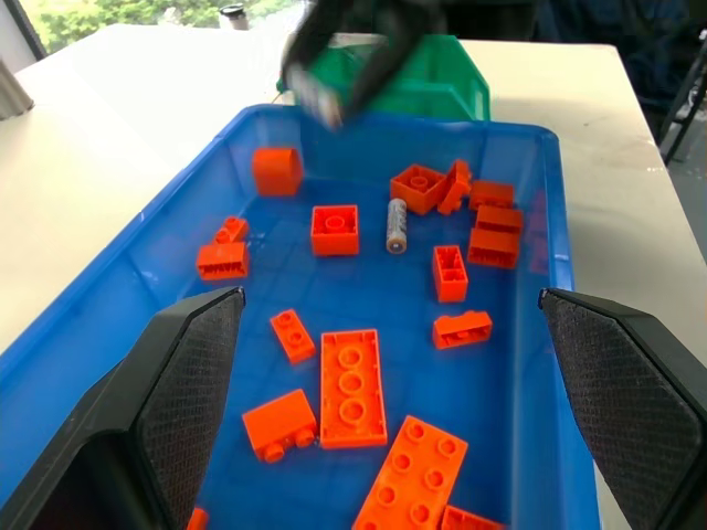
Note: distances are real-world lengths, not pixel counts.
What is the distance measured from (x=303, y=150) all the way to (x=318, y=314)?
0.150m

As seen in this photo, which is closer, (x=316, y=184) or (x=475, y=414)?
(x=475, y=414)

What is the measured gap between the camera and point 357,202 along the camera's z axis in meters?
0.326

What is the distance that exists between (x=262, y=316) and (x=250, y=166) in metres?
0.132

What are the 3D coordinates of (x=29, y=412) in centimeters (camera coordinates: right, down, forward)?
(-13.8, 6.1, 18.1)

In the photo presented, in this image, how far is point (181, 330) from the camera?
7.2 cm

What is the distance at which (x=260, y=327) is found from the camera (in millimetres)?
248

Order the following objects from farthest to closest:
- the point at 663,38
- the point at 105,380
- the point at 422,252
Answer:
the point at 663,38
the point at 422,252
the point at 105,380

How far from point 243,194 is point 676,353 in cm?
30.0

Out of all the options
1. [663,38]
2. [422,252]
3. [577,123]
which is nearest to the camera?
[422,252]

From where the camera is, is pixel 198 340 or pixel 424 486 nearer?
pixel 198 340

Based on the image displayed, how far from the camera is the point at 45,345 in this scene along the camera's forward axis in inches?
7.33

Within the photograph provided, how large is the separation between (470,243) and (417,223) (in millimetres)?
48

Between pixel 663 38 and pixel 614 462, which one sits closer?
pixel 614 462

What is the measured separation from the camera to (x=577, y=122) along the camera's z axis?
43.4cm

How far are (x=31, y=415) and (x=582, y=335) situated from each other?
21.2cm

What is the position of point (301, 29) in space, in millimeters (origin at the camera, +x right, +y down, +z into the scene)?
(-33, -151, 268)

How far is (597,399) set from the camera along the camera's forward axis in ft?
0.261

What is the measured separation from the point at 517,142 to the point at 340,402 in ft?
0.703

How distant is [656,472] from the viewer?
0.208 feet

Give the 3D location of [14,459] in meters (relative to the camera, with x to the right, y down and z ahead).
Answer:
(-0.140, 0.078, 0.176)

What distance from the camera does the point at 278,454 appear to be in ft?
0.625

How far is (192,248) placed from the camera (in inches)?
10.80
